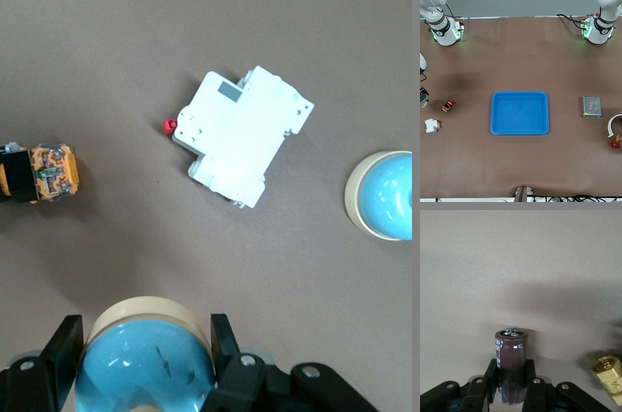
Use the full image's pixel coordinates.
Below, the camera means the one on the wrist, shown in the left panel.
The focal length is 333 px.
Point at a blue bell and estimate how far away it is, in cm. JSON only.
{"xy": [145, 361], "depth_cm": 12.3}
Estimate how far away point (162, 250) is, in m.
0.244
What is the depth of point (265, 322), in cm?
25.5
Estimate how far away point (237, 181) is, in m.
0.204
